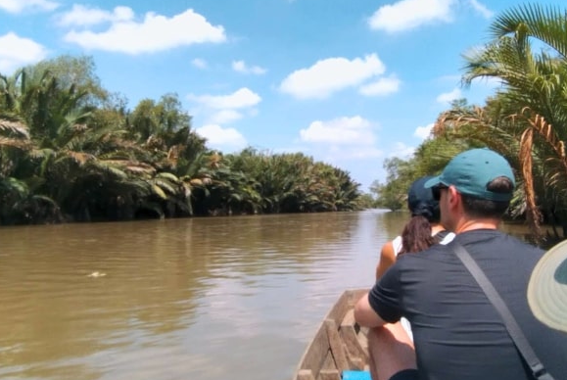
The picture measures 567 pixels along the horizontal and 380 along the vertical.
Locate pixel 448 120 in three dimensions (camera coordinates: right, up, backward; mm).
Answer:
(3182, 1333, -11407)

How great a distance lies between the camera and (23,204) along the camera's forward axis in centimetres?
2681

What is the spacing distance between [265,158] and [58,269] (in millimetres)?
44358

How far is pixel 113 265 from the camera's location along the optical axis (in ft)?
41.5

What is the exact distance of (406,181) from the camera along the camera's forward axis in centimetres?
5828

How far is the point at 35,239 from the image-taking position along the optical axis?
1915 cm

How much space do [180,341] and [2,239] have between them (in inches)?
573

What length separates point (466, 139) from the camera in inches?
550

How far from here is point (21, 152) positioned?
25.4m

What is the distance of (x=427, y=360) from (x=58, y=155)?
27188mm

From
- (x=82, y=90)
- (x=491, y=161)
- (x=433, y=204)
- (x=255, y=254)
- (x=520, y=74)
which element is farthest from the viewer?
(x=82, y=90)

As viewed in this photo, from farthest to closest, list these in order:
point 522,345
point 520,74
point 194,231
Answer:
1. point 194,231
2. point 520,74
3. point 522,345

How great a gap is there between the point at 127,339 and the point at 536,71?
7.29 metres

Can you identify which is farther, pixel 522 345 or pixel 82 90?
pixel 82 90

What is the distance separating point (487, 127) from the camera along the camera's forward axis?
11521 millimetres

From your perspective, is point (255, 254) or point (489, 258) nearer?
point (489, 258)

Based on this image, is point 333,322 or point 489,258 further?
point 333,322

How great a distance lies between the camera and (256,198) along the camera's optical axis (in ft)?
164

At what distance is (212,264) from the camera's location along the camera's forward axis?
43.5 feet

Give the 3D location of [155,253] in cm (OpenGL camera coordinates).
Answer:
(-321, -161, -1565)

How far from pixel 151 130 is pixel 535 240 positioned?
31308 millimetres

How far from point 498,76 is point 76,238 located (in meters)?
14.8

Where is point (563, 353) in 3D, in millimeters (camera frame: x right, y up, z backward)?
(889, -518, -1828)
